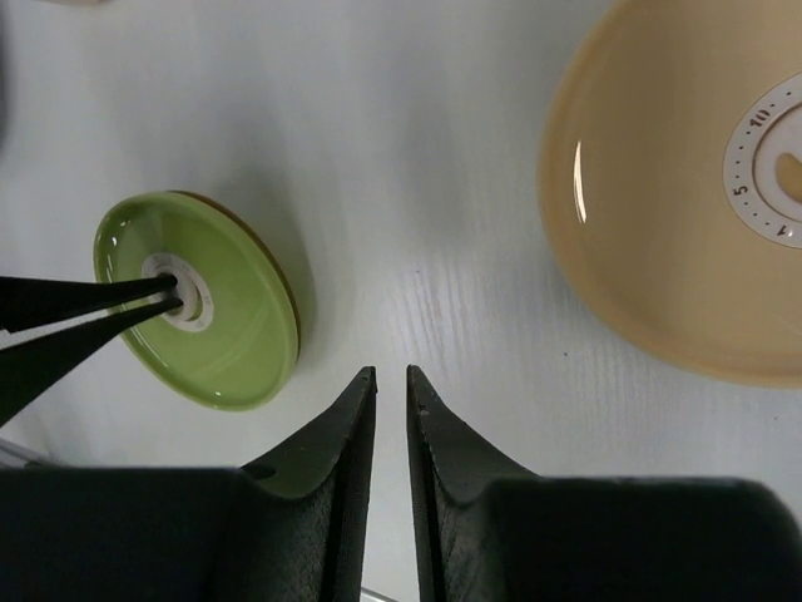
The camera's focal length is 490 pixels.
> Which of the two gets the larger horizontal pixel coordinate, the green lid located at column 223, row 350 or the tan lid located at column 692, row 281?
the tan lid
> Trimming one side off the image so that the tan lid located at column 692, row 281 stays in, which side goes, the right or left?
left
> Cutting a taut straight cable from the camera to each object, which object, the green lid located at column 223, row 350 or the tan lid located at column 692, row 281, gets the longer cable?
the green lid
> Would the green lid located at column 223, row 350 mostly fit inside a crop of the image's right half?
no
